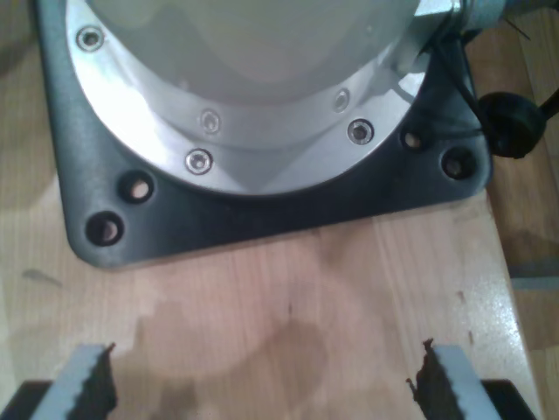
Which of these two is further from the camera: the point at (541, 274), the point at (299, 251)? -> The point at (541, 274).
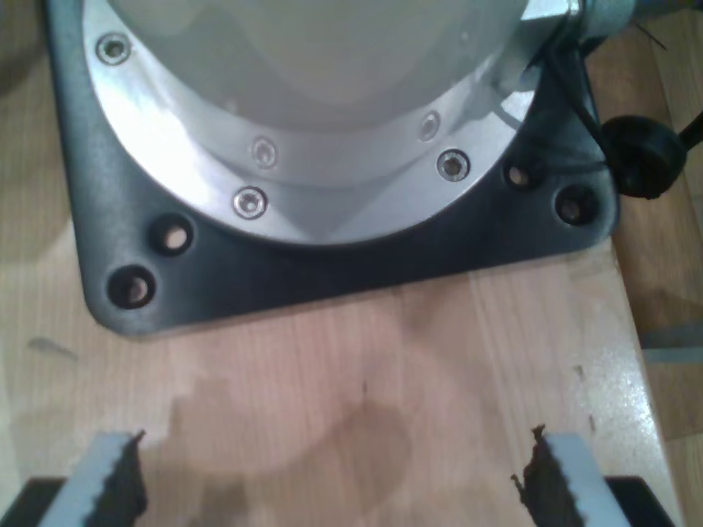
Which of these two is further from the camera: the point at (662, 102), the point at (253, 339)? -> The point at (662, 102).
